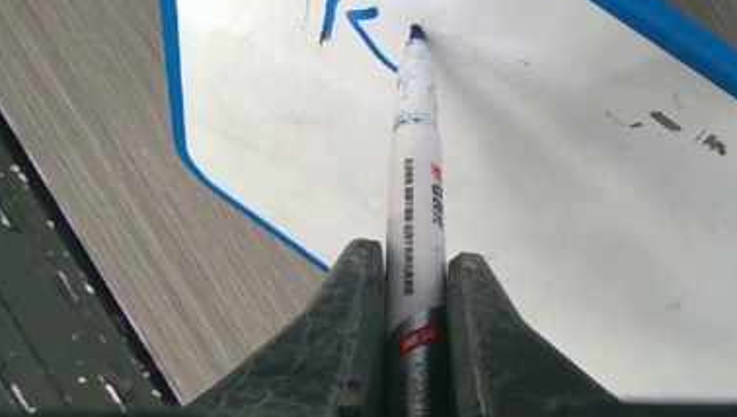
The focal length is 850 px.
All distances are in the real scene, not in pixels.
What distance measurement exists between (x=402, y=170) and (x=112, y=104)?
0.25 m

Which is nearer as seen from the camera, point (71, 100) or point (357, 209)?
point (357, 209)

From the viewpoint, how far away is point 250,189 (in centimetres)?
31.7

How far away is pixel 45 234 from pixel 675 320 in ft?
0.91

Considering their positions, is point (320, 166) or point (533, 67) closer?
point (533, 67)

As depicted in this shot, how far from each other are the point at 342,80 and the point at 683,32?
3.97 inches

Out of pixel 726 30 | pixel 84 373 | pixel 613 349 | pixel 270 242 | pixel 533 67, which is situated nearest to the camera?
pixel 533 67

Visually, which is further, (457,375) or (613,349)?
(613,349)

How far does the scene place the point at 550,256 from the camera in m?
0.23

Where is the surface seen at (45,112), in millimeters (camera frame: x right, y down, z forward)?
(-139, -42, 375)

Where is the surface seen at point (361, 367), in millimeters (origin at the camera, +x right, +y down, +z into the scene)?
(-1, 18, 96)

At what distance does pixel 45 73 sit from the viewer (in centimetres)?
37.3

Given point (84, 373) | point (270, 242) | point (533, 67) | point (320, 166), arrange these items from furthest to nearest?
point (84, 373)
point (270, 242)
point (320, 166)
point (533, 67)

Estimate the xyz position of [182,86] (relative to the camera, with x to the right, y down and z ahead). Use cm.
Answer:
(-6.1, -4.1, 28.4)

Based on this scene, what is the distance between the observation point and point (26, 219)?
38.4cm

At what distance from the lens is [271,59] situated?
0.24 meters

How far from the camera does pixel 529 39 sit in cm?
16.7

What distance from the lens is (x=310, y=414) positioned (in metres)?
0.08

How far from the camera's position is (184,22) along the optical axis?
248 millimetres

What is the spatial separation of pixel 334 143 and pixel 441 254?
0.392 ft

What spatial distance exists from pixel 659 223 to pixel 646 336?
0.183 feet

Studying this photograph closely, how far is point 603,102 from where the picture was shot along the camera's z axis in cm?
16.7

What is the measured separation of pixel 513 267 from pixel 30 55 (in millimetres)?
242
